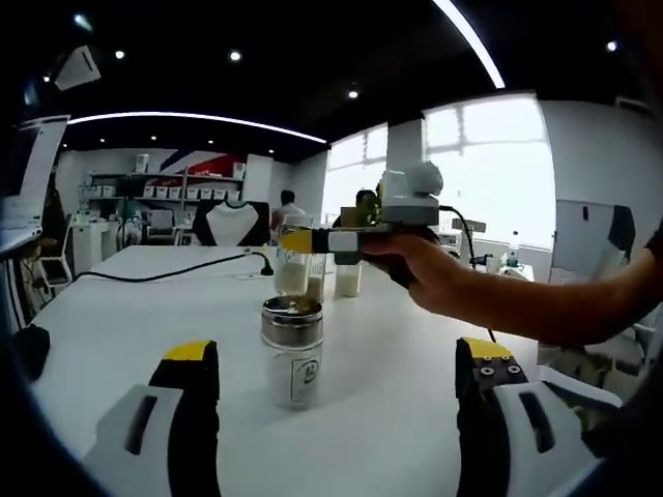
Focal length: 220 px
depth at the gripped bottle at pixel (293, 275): 0.26m.
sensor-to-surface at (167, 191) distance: 3.45m.
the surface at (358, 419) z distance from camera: 0.13m.
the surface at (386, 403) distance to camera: 0.15m.
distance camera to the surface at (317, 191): 4.55m.
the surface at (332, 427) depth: 0.12m.
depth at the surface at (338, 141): 4.01m.
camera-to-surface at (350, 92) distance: 2.28m.
